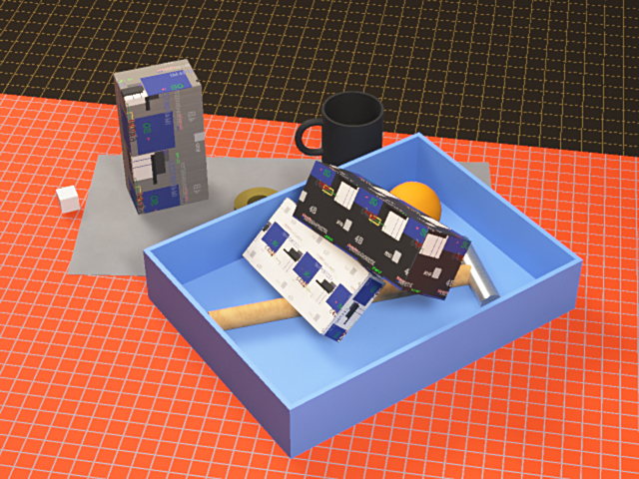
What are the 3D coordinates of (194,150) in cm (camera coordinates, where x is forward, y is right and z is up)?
(168.3, -15.5, 11.1)

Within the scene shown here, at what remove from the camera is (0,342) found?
1543mm

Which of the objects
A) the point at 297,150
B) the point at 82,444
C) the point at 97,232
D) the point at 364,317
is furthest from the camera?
the point at 297,150

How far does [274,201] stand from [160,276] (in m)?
0.18

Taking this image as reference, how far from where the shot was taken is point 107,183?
1.77 meters

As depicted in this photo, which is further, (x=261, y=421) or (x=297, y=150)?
(x=297, y=150)

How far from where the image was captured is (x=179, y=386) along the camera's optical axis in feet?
4.89

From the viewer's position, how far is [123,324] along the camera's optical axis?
156.5 centimetres

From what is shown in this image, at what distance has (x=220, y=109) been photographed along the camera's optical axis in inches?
134.39

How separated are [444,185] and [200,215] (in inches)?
12.24

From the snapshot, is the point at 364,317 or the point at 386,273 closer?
the point at 386,273

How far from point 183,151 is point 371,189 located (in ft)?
0.90

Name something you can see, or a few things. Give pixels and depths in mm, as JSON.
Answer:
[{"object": "mug", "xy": [345, 137], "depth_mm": 1732}]

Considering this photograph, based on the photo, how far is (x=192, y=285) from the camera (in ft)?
5.29

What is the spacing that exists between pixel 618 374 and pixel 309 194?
0.40 meters

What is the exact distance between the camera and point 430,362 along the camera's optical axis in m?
1.47

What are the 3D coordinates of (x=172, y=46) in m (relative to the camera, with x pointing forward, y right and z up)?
(3.637, -0.394, 0.517)

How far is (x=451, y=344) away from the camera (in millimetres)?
1473
